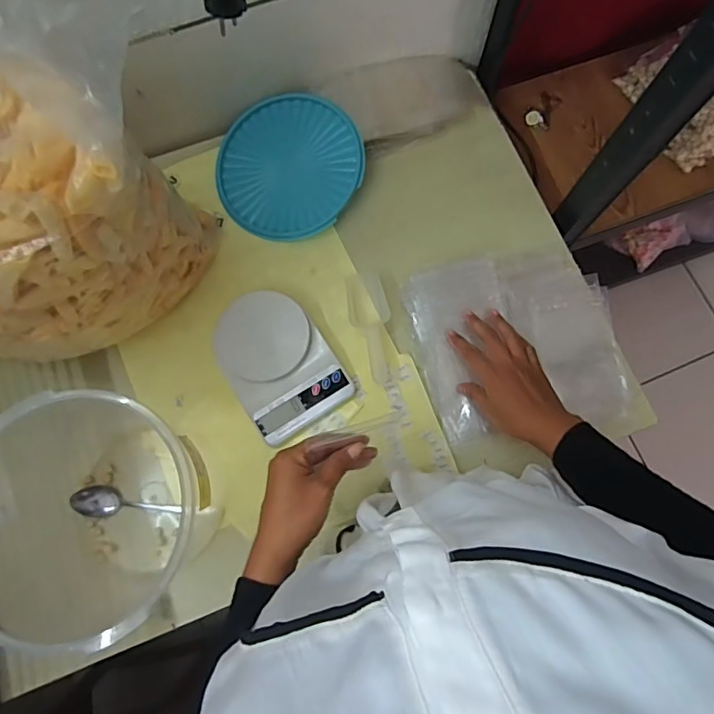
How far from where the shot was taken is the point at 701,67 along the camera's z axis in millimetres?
409

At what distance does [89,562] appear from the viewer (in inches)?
24.99

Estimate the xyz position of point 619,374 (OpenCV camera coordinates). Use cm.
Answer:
(32.7, 2.0, 62.1)

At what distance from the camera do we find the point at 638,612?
0.709 ft

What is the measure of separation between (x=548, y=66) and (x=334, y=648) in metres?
0.828

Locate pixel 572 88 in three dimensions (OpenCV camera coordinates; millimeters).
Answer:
(370, -462, 829)

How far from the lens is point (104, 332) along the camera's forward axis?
551 mm

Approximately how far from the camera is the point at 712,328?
1446 mm

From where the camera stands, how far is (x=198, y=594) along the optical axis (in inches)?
25.05

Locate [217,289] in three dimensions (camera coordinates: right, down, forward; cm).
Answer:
(-19.0, -9.5, 69.2)

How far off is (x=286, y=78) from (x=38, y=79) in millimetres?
404

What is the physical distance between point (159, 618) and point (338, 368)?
0.350 meters

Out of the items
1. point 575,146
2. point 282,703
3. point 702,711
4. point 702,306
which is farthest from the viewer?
point 702,306

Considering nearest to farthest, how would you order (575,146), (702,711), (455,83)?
(702,711) < (455,83) < (575,146)

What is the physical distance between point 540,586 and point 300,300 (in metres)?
0.507

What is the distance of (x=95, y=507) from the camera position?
60.7cm

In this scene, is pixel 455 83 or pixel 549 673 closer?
pixel 549 673

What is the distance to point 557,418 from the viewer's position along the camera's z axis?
0.521 meters

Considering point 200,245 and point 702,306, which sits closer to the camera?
point 200,245

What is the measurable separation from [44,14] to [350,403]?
0.481 m

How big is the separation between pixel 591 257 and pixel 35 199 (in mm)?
1322

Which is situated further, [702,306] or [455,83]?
[702,306]

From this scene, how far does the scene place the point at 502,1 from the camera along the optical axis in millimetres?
637
